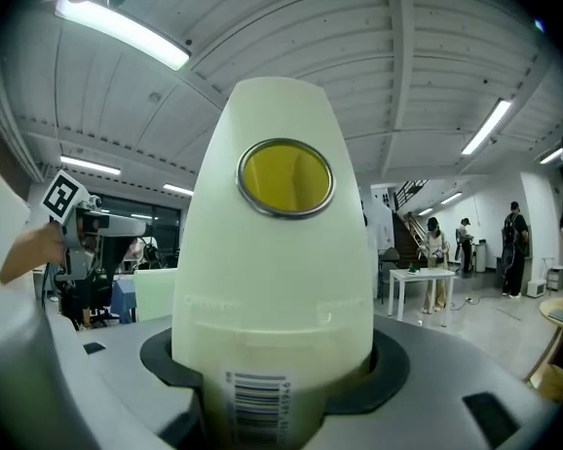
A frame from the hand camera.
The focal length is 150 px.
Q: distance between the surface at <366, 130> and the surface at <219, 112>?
roughly 2.13 m

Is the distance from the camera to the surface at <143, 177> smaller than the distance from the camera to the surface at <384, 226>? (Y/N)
Y

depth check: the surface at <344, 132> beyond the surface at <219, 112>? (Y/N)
Y

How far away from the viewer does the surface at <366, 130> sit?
roughly 1.97 m

